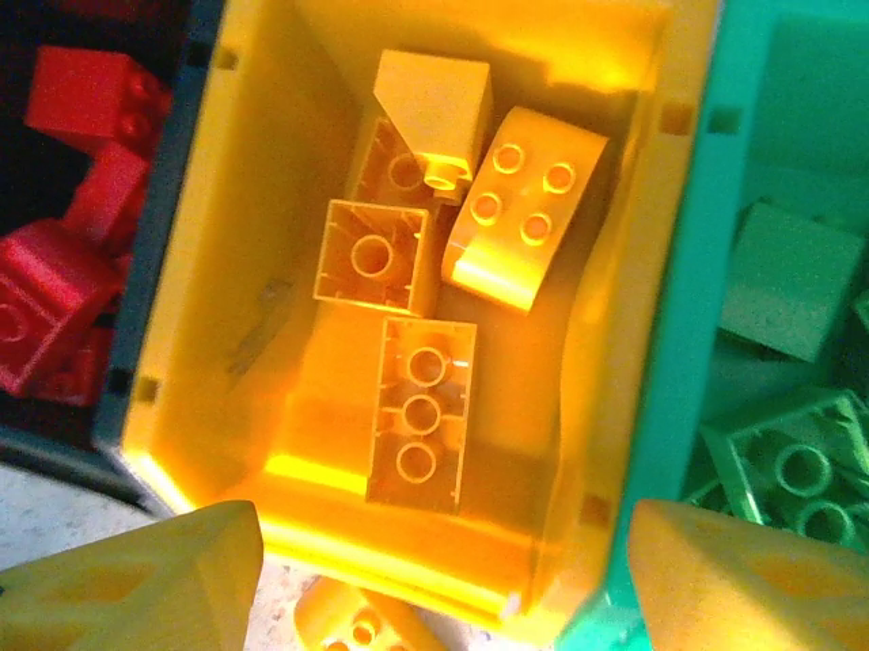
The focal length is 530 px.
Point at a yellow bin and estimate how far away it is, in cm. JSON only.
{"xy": [251, 403], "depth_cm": 17.7}
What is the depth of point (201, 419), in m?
0.152
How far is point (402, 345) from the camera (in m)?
0.180
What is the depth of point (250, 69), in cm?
13.8
